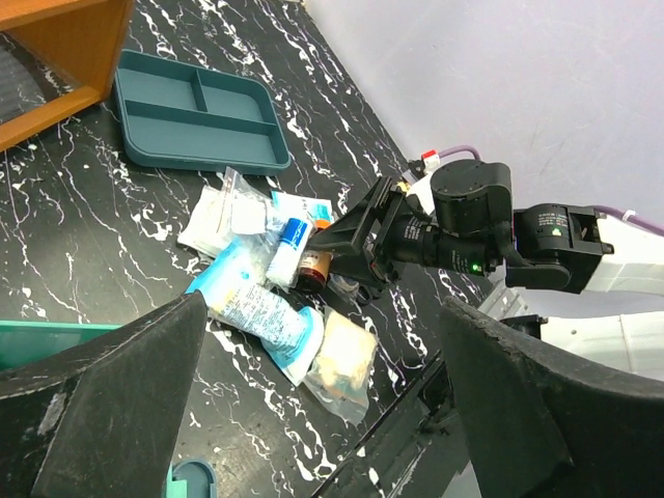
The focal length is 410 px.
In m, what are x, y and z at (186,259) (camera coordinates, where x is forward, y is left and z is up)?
(0.441, 0.150, -0.009)

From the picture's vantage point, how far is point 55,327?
23.9cm

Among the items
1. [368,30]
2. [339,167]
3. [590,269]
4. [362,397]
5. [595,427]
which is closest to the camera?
[595,427]

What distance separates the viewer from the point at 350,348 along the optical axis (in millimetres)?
487

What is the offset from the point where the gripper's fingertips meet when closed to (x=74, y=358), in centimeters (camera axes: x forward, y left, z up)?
(-6.2, 5.2, -0.4)

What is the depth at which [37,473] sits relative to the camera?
0.066 metres

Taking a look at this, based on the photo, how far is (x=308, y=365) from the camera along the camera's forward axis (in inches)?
18.17

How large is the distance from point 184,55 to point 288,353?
44.3 centimetres

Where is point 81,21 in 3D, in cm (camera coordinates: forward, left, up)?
(38.7, 23.4, 22.2)

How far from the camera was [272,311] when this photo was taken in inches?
17.32

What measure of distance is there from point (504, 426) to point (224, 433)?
13.76 inches

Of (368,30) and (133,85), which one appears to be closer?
(133,85)

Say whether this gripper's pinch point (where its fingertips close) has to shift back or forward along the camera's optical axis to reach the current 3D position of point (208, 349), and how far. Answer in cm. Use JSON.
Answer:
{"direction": "forward", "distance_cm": 26.2}

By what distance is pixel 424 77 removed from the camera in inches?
30.45

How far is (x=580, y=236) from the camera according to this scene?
37.4cm

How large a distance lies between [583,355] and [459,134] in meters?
0.462

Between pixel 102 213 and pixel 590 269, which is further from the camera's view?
pixel 102 213

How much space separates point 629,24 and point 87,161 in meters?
0.729

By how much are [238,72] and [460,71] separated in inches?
15.56

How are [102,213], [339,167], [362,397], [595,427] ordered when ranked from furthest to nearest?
[339,167]
[362,397]
[102,213]
[595,427]

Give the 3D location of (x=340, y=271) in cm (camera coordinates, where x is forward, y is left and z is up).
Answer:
(52.0, -2.1, -2.5)

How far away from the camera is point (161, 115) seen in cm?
49.5

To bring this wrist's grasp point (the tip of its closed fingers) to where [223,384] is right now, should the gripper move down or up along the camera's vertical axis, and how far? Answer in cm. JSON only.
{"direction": "down", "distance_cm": 11.3}

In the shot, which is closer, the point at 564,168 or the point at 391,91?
the point at 564,168

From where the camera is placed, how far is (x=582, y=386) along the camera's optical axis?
0.222 ft

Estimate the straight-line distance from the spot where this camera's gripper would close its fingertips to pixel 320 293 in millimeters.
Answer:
382
